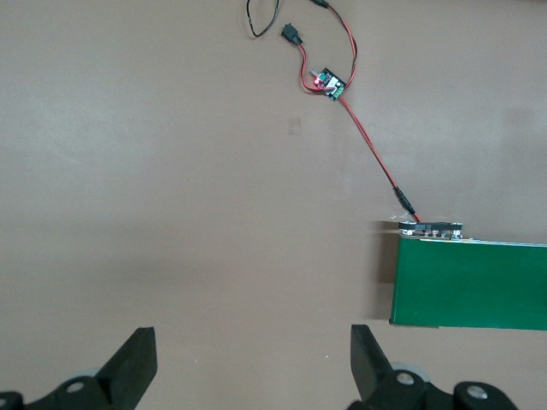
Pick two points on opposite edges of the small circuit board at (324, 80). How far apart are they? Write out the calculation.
Actual size ~ 6.6 cm
Opposite edges: (312, 70), (341, 94)
Size in pixels = sqrt((341 - 312)**2 + (94 - 70)**2) = 38 px
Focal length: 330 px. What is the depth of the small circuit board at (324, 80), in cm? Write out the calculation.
Distance from the camera = focal length * actual size / size in pixels = 330 * 6.6 / 38 = 57.3 cm
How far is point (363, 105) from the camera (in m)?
0.585
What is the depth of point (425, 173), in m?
0.601
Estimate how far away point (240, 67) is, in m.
0.571
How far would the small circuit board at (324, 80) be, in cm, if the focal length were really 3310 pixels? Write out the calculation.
Distance from the camera = focal length * actual size / size in pixels = 3310 * 6.6 / 38 = 574.9 cm
